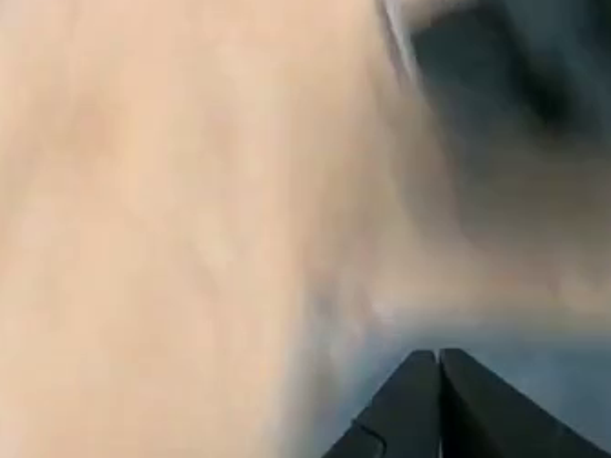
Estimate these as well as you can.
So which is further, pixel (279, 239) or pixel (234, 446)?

pixel (279, 239)

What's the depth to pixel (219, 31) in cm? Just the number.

34.2

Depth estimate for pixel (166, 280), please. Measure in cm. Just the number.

27.8

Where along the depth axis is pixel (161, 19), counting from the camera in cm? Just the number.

34.7

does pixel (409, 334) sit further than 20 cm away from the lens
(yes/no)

yes

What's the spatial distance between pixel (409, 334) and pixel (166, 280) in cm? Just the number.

11.5

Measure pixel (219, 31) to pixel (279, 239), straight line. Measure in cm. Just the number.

13.3

